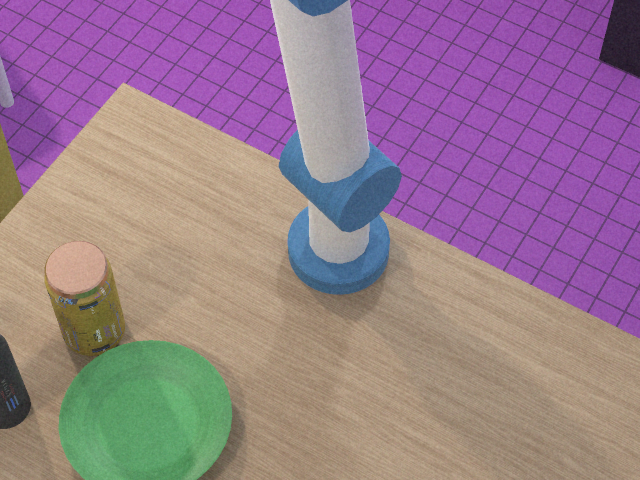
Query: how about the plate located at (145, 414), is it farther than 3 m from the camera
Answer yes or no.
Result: No
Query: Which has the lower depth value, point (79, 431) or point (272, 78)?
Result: Point (79, 431)
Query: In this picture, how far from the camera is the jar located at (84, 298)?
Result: Roughly 1.59 m
